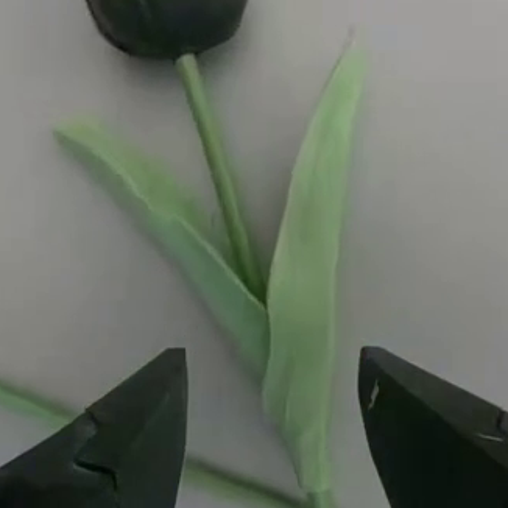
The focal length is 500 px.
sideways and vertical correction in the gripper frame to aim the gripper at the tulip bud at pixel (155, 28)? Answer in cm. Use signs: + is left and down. [+2.6, -6.9]
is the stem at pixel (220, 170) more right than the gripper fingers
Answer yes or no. No.
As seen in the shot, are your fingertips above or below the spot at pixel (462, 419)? Above.
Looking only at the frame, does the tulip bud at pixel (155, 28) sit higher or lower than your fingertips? Higher.
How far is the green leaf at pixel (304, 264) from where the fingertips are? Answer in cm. 2.6
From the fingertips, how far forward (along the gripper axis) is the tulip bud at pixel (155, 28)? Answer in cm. 2.7
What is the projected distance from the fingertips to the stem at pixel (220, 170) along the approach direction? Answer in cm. 3.4
